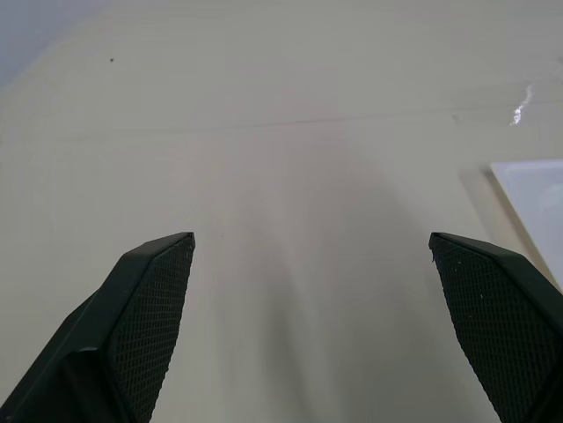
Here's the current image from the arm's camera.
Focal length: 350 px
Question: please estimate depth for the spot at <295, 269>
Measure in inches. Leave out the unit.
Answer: 8

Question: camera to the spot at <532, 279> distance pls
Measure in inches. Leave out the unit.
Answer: 3

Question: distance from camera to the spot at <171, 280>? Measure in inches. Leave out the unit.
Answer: 3

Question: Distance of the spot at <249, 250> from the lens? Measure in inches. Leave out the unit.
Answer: 8

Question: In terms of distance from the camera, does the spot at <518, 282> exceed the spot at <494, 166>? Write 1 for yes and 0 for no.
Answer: 0

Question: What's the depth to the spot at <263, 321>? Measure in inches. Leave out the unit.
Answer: 7

